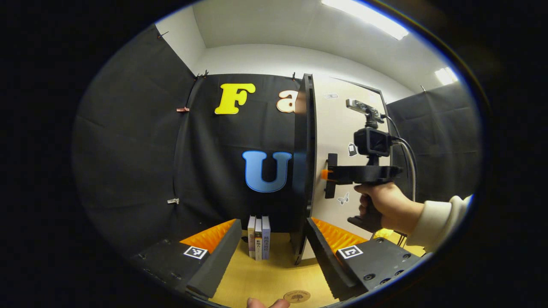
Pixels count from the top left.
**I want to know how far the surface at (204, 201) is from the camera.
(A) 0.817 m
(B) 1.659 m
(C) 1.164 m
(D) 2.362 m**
A

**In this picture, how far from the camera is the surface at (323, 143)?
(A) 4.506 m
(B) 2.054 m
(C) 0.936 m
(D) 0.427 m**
D

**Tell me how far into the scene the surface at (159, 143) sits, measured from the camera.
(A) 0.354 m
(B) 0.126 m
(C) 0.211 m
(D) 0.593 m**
D

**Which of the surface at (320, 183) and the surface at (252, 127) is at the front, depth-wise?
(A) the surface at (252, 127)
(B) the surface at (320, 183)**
B

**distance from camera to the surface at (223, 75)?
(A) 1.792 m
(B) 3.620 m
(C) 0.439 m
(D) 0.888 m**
D

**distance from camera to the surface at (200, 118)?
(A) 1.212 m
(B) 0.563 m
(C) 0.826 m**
C

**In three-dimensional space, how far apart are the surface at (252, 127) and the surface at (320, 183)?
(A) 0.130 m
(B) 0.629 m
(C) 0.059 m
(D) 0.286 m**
B

